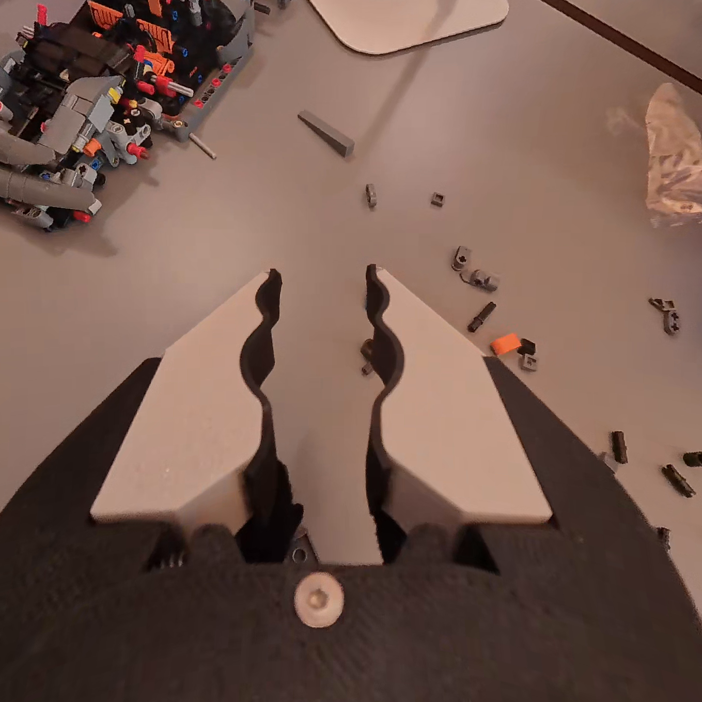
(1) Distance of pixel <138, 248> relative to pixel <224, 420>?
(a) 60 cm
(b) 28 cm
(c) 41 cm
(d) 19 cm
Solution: d
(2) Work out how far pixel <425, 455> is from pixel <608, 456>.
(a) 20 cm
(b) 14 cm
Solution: a
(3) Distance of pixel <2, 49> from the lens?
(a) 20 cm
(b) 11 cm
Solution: a
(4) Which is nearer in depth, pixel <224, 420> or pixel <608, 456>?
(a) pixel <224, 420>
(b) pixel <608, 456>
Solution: a
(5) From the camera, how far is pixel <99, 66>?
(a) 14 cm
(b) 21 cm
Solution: b
